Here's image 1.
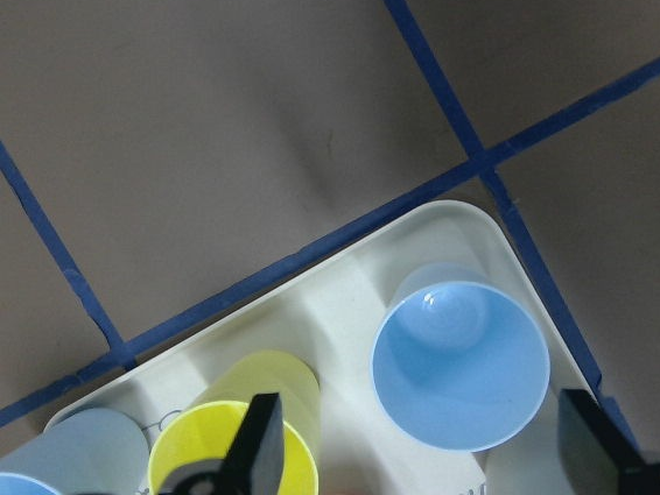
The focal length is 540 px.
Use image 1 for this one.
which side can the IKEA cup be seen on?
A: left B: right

B

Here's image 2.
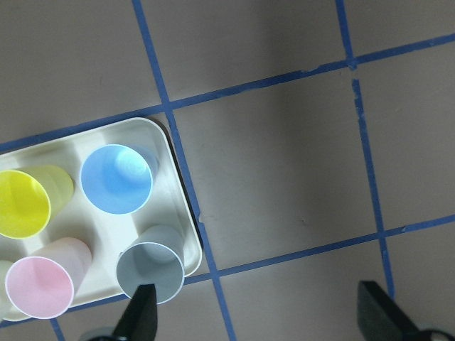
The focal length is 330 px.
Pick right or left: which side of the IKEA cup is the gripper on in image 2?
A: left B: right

B

